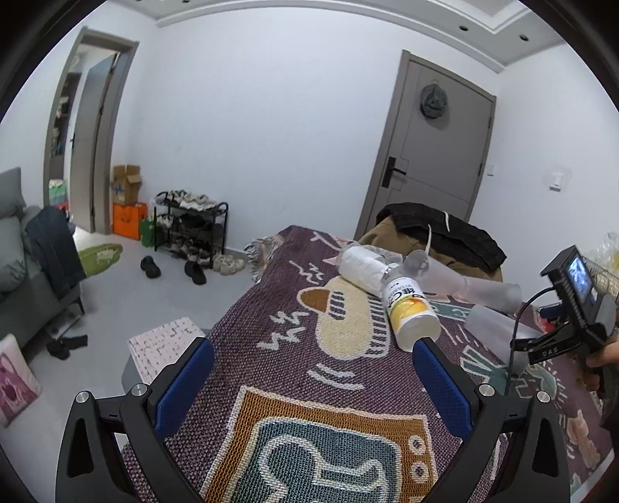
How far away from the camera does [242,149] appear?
162.8 cm

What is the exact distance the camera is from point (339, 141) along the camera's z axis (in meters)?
1.552

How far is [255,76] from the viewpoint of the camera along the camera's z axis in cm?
136.3

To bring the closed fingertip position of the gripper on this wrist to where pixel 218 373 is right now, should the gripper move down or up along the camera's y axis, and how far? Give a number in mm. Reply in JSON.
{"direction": "down", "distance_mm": 56}

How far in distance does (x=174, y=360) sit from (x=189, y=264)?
1314 millimetres

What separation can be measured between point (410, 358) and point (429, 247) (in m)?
0.566

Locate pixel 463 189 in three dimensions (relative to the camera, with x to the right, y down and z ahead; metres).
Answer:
(1.222, -0.642, 1.561)

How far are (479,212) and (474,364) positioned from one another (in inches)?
67.85

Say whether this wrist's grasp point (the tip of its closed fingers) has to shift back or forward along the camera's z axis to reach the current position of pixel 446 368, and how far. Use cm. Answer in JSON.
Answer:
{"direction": "back", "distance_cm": 5.1}

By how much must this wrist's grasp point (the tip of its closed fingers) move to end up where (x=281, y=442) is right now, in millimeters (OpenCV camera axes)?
(-23, 101, 19)

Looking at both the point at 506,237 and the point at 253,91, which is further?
the point at 253,91

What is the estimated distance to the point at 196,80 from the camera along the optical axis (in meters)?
1.368

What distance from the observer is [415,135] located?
4.759 feet

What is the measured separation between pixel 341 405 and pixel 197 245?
1861 mm

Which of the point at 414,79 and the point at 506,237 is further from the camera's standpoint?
the point at 414,79

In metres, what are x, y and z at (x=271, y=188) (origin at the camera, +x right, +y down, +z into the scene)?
(-0.306, -0.616, 1.737)

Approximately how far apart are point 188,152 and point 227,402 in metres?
2.091

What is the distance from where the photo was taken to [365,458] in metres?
0.146

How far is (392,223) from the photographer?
0.753 m

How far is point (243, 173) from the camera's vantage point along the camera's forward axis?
170.5cm

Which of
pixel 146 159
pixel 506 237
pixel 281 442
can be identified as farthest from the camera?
pixel 146 159

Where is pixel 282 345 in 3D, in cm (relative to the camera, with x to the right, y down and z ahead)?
(-3.2, 8.5, 25.3)

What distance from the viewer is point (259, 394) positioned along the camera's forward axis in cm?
18.6

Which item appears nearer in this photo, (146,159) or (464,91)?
(464,91)

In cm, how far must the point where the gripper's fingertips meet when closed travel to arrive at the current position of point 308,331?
16.5

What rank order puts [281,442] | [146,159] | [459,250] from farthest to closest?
[146,159], [459,250], [281,442]

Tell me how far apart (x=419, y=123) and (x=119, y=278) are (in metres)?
2.502
